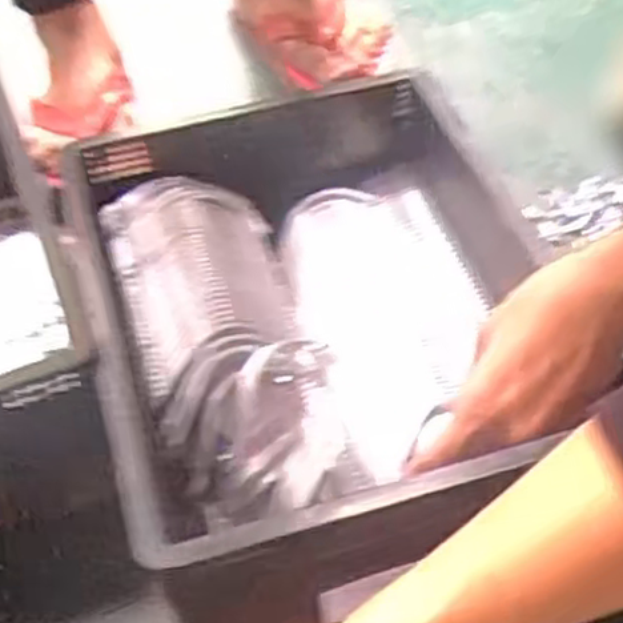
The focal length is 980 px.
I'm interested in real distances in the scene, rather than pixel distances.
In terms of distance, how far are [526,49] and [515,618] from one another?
2.235 ft

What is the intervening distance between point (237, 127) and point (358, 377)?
193 millimetres

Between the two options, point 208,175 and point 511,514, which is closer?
point 511,514

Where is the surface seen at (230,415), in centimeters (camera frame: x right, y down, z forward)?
(-4.3, 5.7, 52.9)

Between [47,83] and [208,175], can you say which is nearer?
[208,175]

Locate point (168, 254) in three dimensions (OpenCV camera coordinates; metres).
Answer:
(-0.083, -0.031, 0.591)

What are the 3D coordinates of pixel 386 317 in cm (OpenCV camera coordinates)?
(4.6, 0.4, 59.4)

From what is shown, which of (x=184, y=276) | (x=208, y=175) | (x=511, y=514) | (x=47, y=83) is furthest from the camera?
(x=47, y=83)

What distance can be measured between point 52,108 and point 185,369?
13.08 inches

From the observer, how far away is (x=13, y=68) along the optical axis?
2.747 feet

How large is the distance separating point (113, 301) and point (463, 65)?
0.462 metres

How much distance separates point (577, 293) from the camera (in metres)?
0.431

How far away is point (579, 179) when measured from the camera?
2.477ft

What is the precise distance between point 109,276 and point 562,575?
1.089 ft

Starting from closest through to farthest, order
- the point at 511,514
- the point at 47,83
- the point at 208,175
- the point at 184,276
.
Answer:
the point at 511,514
the point at 184,276
the point at 208,175
the point at 47,83

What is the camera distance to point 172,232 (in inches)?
23.83

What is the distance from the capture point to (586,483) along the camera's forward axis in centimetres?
31.4

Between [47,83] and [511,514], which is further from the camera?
[47,83]

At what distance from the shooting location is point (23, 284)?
684mm

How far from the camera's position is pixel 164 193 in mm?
627

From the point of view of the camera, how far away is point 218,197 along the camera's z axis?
642 mm

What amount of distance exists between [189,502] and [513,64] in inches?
20.97

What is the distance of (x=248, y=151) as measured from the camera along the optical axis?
65.6cm
